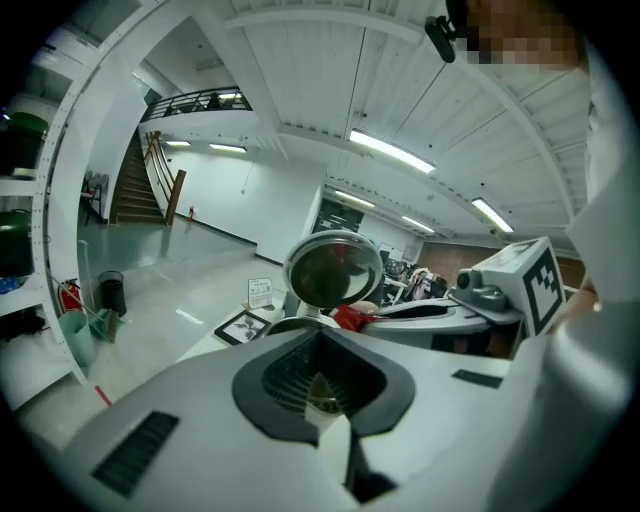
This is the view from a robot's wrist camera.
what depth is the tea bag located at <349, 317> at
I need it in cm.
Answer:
12.9 cm
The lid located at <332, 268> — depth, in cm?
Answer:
18.5 cm
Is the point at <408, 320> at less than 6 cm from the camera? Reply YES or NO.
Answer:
NO
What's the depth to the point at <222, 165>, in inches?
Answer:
141.2 in
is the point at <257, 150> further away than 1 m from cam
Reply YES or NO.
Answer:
YES
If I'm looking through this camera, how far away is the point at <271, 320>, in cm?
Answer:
51.6 cm
